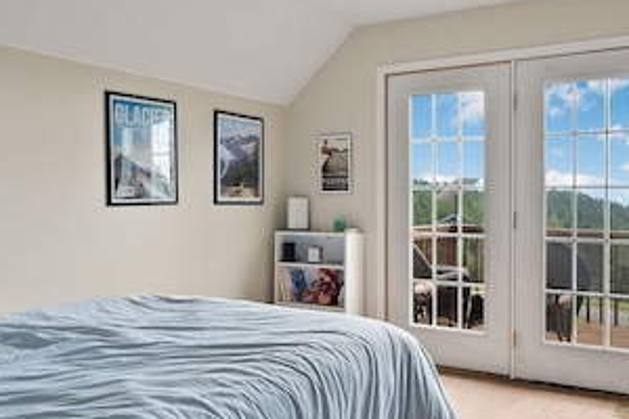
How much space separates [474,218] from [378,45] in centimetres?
146

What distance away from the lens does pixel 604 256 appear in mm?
3529

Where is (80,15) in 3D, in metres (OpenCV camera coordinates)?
(-1.16, -0.98, 3.28)

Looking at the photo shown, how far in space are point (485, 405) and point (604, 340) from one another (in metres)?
0.86

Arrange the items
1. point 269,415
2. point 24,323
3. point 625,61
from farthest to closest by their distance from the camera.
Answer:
point 625,61 → point 24,323 → point 269,415

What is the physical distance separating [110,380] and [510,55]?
10.4ft

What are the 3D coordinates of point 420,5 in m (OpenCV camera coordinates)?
(0.72, -1.36, 3.99)

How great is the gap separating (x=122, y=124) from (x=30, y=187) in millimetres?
648

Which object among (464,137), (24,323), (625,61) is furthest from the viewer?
(464,137)

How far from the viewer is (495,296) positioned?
3.95 meters

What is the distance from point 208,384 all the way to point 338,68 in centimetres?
344

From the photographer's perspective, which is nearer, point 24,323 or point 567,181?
point 24,323

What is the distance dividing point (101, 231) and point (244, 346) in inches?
79.9

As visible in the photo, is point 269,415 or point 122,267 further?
point 122,267

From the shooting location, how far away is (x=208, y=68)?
161 inches

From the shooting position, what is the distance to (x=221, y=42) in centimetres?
397

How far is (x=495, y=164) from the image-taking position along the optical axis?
3932 mm

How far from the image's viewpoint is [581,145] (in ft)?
11.8

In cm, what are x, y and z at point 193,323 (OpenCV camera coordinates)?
(-42, 42, 232)

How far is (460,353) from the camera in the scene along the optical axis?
4.12 meters

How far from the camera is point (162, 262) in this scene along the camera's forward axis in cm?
401

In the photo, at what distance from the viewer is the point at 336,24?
14.5 feet

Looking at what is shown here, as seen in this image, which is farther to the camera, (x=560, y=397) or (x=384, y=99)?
(x=384, y=99)
